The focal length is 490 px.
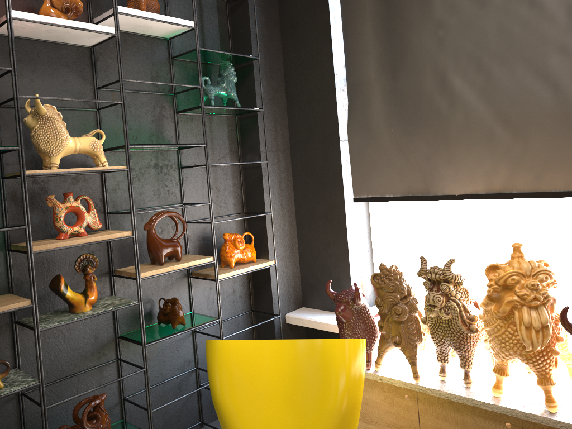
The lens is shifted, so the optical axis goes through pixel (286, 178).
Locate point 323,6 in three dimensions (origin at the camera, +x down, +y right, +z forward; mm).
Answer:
(-1125, 246, 3227)

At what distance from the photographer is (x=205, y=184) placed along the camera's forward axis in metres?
3.17

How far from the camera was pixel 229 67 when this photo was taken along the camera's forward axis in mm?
3142

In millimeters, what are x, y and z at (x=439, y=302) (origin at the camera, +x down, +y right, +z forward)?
(521, 646, 2081)

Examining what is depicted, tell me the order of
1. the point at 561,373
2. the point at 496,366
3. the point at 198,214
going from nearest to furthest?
the point at 496,366
the point at 561,373
the point at 198,214

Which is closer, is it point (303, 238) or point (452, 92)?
point (452, 92)

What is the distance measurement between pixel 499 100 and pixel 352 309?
4.23 ft

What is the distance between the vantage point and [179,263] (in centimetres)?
271

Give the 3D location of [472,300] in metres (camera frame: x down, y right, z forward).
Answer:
(0.57, 0.88, 2.31)

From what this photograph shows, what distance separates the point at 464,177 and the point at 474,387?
106 centimetres

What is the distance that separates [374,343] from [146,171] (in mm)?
1564

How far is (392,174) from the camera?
2.96m

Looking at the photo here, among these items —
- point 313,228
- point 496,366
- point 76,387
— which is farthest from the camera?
point 313,228

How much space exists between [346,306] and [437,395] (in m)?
0.55

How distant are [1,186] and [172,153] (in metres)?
0.96

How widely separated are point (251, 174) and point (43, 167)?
137 centimetres

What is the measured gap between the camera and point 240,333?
332 centimetres

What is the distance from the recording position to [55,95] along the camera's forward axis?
249 cm

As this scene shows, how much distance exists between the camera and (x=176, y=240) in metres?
2.77

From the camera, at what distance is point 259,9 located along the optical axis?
3.35m

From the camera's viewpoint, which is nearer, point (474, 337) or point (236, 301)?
point (474, 337)

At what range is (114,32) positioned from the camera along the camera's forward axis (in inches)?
96.9

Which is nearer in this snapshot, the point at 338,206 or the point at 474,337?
the point at 474,337
